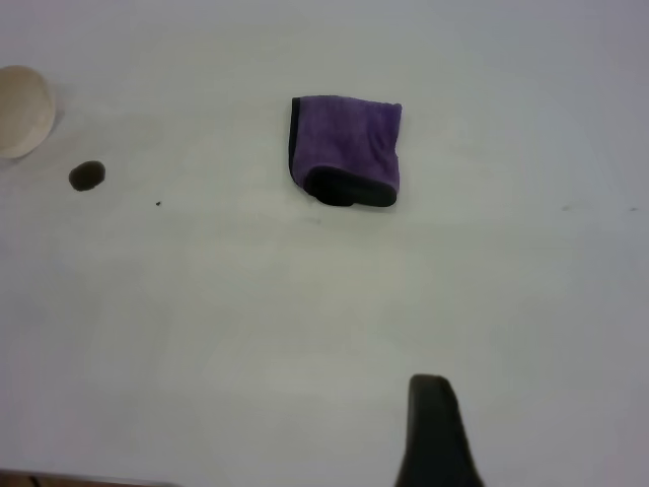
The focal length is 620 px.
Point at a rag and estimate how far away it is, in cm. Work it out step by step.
Location: (347, 149)
Edge pixels: (288, 149), (395, 152)
Span in pixels = √((395 − 288)² + (152 − 149)²) = 107 px
True span ≈ 10.2 cm
Depth = focal length × true span / span in pixels = 620 × 10.2 / 107 = 59.1 cm
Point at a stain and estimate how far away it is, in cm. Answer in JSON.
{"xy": [87, 176], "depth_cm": 59.7}
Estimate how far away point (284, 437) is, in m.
0.462
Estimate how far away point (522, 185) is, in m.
0.574
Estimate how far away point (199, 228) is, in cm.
56.1
